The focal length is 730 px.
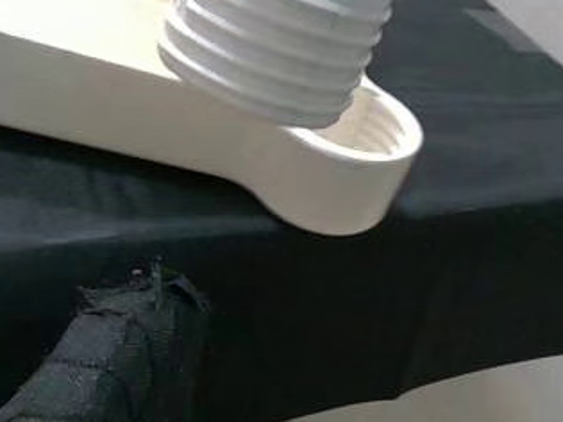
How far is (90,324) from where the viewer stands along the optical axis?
0.082m

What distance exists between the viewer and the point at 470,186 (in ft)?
0.956

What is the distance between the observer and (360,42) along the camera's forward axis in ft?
0.674

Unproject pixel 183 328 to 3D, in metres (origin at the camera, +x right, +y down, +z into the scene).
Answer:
(-0.012, 0.015, 0.094)

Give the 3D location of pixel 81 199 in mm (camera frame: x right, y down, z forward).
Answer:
(-60, -4, 229)

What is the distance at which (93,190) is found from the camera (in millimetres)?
232

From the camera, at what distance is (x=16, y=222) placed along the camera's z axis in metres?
0.215

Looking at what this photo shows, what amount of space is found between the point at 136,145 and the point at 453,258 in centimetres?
13.0

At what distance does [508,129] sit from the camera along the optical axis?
0.356 m

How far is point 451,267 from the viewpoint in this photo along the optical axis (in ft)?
0.946

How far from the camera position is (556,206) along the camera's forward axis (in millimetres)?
305

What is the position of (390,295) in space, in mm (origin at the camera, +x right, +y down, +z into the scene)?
(43, 33, 280)

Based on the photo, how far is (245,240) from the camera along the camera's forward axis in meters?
0.234
